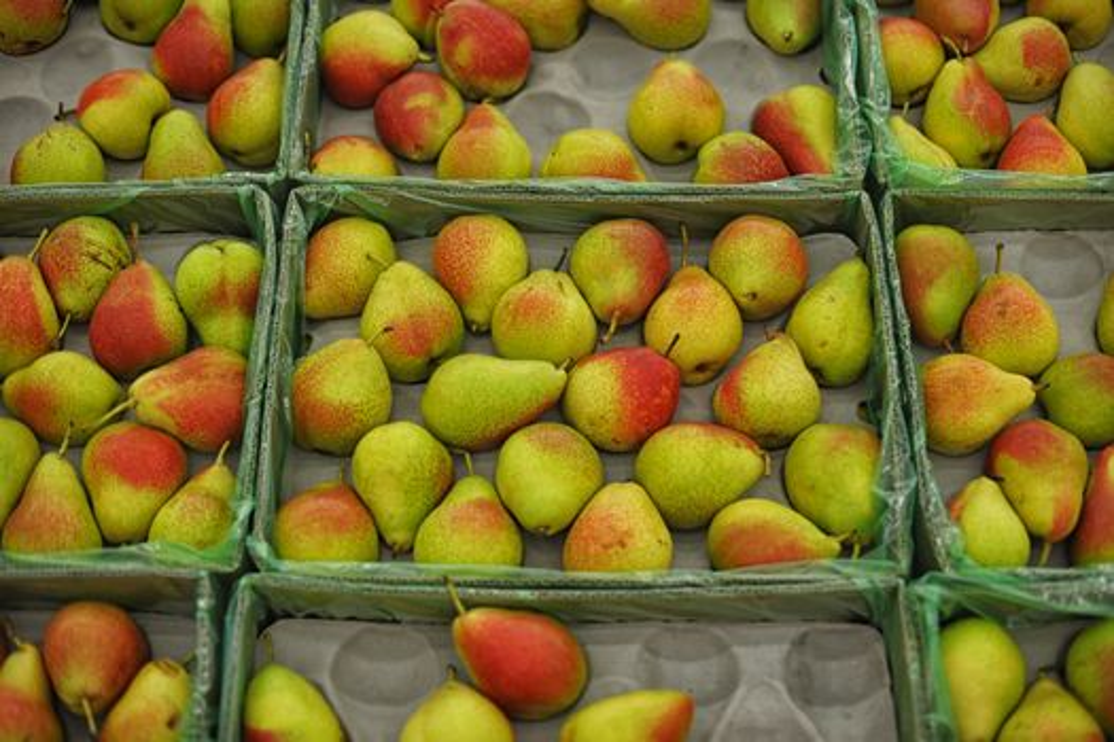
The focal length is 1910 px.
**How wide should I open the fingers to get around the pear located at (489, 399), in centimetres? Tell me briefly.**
The pear located at (489, 399) has a width of 5.8 centimetres.

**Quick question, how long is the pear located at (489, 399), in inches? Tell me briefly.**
Taking its longest dimension, the pear located at (489, 399) measures about 3.6 inches.

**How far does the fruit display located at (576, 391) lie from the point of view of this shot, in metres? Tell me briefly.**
The depth of the fruit display located at (576, 391) is 1.210 metres.

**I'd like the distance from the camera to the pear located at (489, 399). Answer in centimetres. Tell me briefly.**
Relative to the camera, the pear located at (489, 399) sits at a depth of 119.9 centimetres.

